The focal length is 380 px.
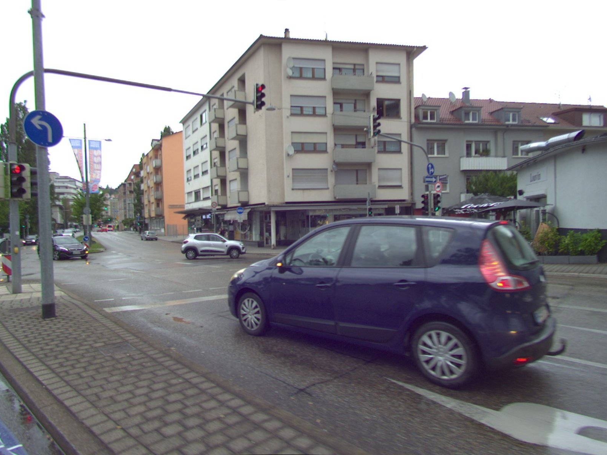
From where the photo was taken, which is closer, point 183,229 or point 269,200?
point 269,200

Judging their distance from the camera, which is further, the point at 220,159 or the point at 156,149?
the point at 156,149

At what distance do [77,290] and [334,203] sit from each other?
23414 mm

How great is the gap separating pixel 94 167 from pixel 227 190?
505 inches

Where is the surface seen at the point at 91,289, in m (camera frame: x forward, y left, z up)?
(10.16, 5.87, -1.66)

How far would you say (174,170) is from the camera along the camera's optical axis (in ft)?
224

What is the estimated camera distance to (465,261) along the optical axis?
361cm

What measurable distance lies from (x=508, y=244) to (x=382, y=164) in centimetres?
2916

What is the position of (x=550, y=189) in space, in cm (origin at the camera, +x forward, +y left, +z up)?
(1697, -1066, 159)

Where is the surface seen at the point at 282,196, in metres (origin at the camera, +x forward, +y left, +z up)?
(30.41, 1.70, 2.42)

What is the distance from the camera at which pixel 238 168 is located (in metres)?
32.8

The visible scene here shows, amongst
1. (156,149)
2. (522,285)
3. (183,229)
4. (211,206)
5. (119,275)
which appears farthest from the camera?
(156,149)

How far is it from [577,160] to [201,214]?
39.6m

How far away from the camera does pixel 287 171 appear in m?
30.0

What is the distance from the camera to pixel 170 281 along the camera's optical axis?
445 inches

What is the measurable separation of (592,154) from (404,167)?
18556 millimetres

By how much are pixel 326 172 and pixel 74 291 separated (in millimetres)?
23224

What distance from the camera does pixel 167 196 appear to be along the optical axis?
67548 mm

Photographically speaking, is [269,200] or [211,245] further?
[269,200]

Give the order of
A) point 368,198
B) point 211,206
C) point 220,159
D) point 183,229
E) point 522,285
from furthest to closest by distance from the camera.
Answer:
point 183,229 → point 211,206 → point 220,159 → point 368,198 → point 522,285

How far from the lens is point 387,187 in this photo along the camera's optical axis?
3207 cm

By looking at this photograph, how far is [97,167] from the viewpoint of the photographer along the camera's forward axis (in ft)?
117

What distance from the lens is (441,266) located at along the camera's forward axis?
3.69 metres
